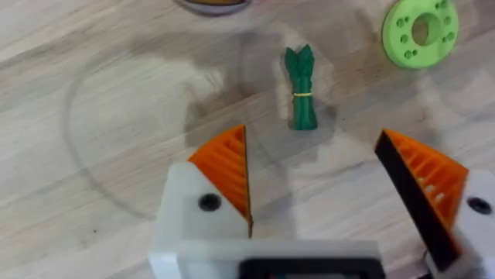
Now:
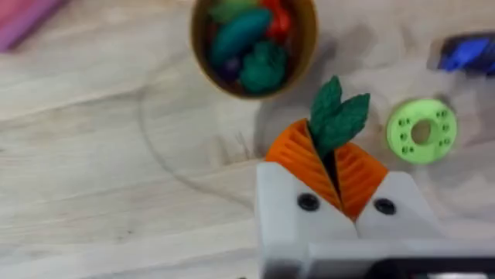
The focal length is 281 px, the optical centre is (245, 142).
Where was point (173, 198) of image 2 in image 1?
[143, 172]
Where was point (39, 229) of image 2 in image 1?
out of view
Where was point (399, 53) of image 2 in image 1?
out of view
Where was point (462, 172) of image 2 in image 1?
[466, 71]
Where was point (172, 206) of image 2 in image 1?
[144, 183]
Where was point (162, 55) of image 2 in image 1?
out of view
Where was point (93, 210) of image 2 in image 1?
[38, 213]
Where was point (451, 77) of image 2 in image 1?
out of view
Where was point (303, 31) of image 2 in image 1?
out of view
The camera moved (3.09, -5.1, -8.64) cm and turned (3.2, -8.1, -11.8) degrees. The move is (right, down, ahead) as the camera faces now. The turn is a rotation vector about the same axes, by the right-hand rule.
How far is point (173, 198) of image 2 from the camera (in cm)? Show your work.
Match in image 1: (143, 172)
Lens distortion: small
With the camera's turn undone = (143, 172) rotated by (-3.2, 8.1, 11.8) degrees = (180, 170)
Disparity in y = 170 - 198 = -28 px
Pixels from centre = 170 - 142 = 28 px
Depth = (focal length * move down - pixels from centre * move ahead) / disparity = (281 * (-5.1) - 28 * (-8.64)) / (-28) = (-1433.1 - (-241.92)) / (-28) = -1191.18 / (-28) = 42.5 cm
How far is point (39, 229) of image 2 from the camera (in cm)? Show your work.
Match in image 1: out of view, so can't triangulate
Estimated depth ~ 45.4 cm
